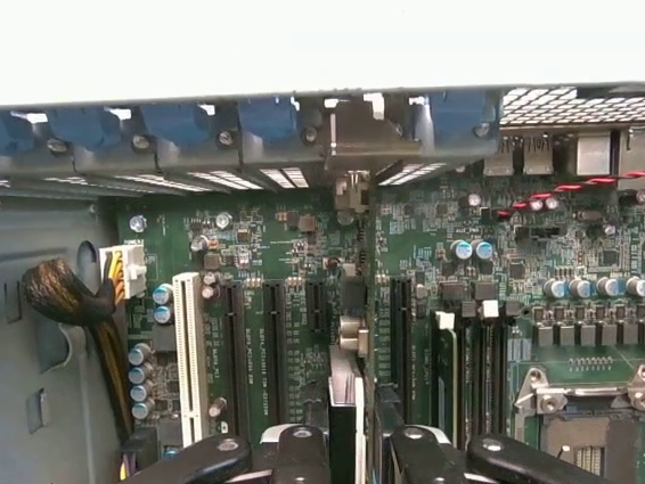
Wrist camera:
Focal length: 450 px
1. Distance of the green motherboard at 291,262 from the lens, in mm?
It's about 219 millimetres away.
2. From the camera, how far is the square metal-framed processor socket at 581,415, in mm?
Estimated at 220 millimetres.
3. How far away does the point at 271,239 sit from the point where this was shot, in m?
Around 0.219 metres.
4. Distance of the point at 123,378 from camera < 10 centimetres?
no
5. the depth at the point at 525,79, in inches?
The point at 525,79 sits about 2.6 inches away.
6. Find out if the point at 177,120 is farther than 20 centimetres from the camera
no
